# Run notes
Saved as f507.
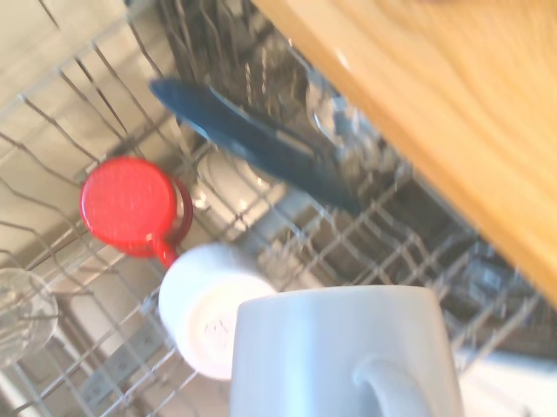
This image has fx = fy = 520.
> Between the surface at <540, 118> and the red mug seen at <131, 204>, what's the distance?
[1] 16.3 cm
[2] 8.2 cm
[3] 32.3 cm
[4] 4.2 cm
[3]
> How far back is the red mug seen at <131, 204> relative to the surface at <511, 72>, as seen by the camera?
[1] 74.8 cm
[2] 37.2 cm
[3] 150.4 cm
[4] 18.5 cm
[4]
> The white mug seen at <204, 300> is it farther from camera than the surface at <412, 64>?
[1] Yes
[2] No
[1]
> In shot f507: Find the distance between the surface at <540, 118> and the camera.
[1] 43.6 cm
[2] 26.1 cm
[2]
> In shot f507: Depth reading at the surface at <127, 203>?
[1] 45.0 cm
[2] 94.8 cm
[1]
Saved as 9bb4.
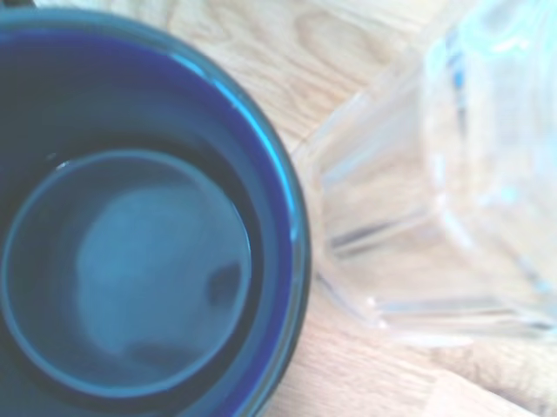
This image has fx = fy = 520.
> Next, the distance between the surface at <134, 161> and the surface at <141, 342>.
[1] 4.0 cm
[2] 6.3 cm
[2]
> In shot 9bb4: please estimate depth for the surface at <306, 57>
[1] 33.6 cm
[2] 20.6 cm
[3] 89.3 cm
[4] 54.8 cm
[2]
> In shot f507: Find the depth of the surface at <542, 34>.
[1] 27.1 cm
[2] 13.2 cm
[1]
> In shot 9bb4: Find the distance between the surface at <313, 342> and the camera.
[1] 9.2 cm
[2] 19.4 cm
[2]
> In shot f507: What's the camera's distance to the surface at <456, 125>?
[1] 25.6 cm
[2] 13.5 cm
[1]
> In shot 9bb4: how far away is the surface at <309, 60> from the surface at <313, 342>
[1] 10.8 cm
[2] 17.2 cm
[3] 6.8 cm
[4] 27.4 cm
[1]
